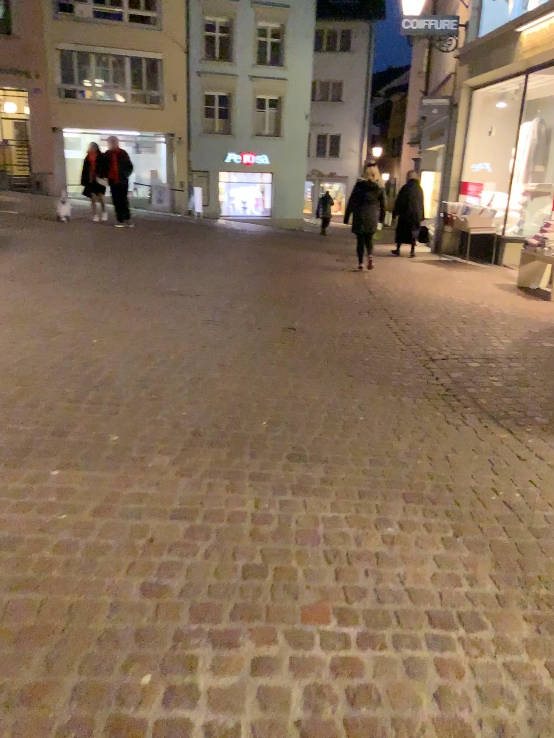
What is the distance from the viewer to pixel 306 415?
3438 mm

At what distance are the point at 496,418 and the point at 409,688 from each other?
2.31 meters

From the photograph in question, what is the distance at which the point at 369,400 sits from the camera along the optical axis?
376 cm

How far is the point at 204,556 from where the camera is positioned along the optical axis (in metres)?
2.12

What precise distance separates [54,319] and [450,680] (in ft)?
12.6

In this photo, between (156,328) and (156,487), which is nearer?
(156,487)

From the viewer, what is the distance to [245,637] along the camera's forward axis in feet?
5.77

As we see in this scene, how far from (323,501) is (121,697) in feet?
3.89

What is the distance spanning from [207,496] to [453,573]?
99 cm

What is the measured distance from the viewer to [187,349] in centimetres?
438

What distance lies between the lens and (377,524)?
2.39 meters

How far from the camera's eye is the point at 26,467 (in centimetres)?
263

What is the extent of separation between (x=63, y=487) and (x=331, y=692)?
55.0 inches

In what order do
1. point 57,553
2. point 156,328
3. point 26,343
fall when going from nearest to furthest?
point 57,553 < point 26,343 < point 156,328

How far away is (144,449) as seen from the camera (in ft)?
9.45

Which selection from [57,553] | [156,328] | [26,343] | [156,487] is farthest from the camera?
[156,328]

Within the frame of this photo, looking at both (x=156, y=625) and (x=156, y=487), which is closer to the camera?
(x=156, y=625)

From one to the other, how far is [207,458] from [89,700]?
139 cm

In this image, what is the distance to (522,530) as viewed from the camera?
7.95 ft

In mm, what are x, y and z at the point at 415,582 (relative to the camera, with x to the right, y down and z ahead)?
(469, 744, 2061)

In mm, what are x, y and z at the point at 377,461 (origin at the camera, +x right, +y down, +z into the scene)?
(491, 483, 2951)

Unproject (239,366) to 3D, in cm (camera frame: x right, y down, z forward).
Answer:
(-25, 4, 414)
